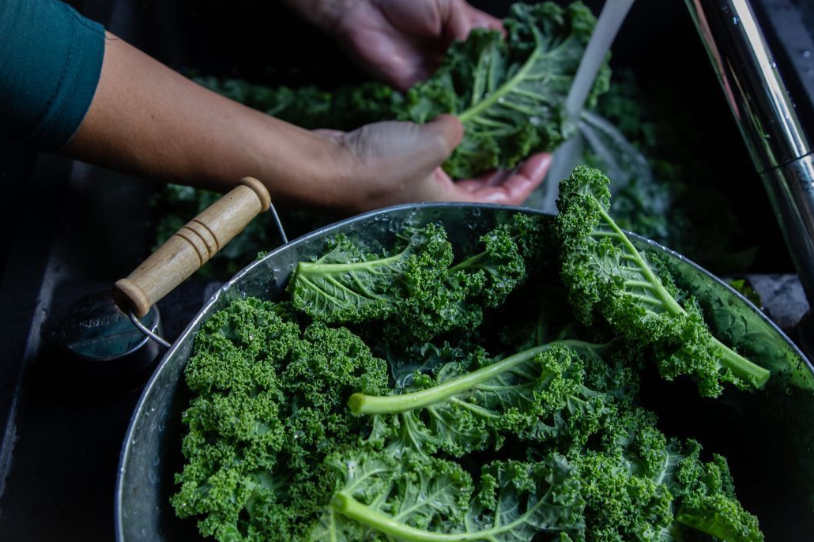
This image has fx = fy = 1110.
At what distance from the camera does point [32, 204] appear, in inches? 28.8in.
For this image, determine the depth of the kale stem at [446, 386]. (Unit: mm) Looks like 554mm.
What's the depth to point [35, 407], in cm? Its depth is about 65.0cm.
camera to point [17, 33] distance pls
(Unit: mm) 609mm, roughly.
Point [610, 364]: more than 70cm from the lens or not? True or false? False.
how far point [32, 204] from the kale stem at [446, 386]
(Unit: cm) About 33.8cm.
